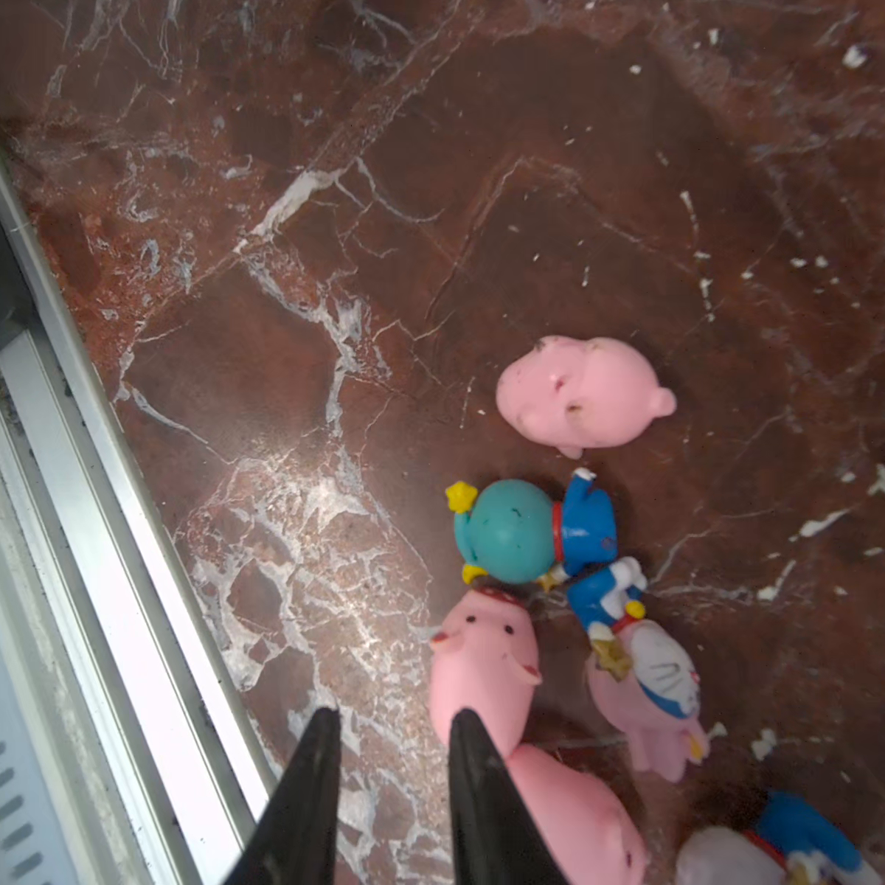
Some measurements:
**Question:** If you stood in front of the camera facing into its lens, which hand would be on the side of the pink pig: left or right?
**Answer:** Left

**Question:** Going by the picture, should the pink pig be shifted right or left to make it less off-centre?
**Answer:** Left

